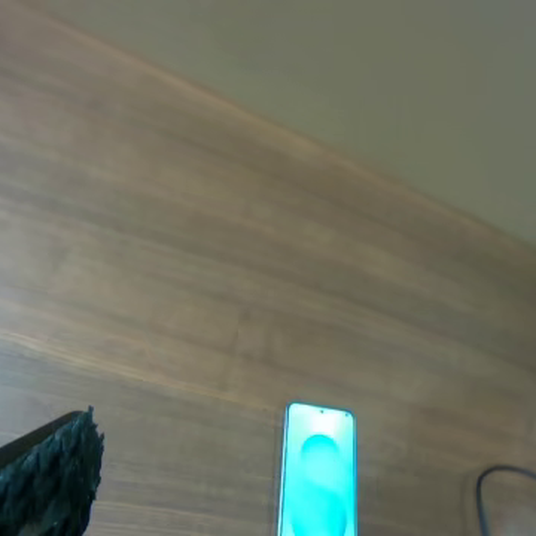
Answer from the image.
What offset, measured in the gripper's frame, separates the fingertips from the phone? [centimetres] left 1.3, then down 25.9, then forward 24.0
